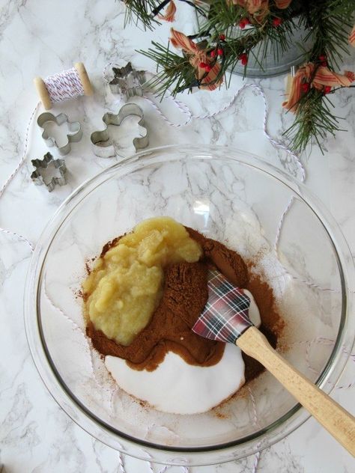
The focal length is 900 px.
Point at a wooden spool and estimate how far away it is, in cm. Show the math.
Pixel: (45, 90)
Edges: (38, 94), (88, 77)
Span in the image = √((88 − 38)² + (94 − 77)²) = 53 px
True span ≈ 4.8 cm
Distance = focal length × true span / span in the image = 900 × 4.8 / 53 = 81.5 cm
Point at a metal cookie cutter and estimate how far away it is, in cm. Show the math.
Pixel: (117, 120)
Edges: (93, 151), (142, 111)
Span in the image = √((142 − 93)² + (151 − 111)²) = 63 px
True span ≈ 5.7 cm
Distance = focal length × true span / span in the image = 900 × 5.7 / 63 = 81.4 cm
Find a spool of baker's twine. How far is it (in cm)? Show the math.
Pixel: (64, 85)
Edges: (38, 94), (88, 78)
Span in the image = √((88 − 38)² + (94 − 78)²) = 52 px
True span ≈ 4.8 cm
Distance = focal length × true span / span in the image = 900 × 4.8 / 52 = 83.1 cm
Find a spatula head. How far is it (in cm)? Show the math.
Pixel: (223, 310)
Edges: (222, 275), (222, 340)
Span in the image = 340 − 275 = 65 px
True span ≈ 5.2 cm
Distance = focal length × true span / span in the image = 900 × 5.2 / 65 = 72.0 cm
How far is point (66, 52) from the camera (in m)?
0.844
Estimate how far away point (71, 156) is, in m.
0.813
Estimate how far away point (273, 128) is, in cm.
80.7
